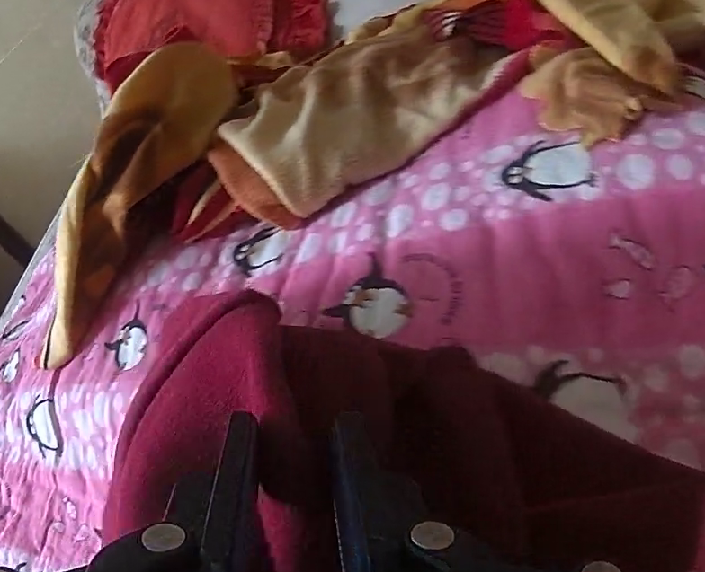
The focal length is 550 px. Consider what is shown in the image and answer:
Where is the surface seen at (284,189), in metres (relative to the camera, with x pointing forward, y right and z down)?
(0.329, -0.040, -0.058)

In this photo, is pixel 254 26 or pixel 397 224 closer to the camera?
pixel 397 224

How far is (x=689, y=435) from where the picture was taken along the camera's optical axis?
182 millimetres

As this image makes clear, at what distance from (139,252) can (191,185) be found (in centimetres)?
7.4

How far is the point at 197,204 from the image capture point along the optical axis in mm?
372

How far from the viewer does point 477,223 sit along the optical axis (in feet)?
0.878

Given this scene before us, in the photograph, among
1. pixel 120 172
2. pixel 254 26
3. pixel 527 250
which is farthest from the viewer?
pixel 254 26

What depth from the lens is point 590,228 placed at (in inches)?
9.19

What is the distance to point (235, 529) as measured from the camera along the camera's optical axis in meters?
0.083

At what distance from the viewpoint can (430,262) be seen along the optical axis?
0.874 ft

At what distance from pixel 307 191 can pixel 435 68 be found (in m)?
0.122

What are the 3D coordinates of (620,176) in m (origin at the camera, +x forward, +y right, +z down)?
(0.237, 0.128, -0.051)

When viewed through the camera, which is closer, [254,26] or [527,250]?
[527,250]

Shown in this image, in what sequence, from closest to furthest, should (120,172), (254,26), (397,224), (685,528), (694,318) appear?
1. (685,528)
2. (694,318)
3. (397,224)
4. (120,172)
5. (254,26)

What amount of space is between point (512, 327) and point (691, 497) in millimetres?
102

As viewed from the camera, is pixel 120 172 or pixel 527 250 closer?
pixel 527 250

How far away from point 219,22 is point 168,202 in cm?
38.8

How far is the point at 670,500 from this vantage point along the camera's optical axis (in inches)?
6.09

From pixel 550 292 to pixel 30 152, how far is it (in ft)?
5.422

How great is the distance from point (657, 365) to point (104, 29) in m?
0.940

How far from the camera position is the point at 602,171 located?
245mm

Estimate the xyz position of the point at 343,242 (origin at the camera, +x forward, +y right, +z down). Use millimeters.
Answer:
(313, -5, -24)

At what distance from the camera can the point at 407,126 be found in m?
0.336
